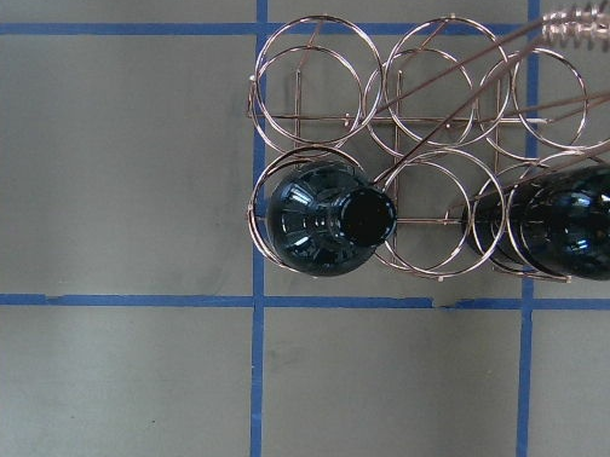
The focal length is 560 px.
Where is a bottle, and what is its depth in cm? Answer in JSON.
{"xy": [328, 219], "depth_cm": 25.7}
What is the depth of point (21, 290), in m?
0.501
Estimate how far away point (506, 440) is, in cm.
50.0
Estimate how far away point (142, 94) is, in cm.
49.1
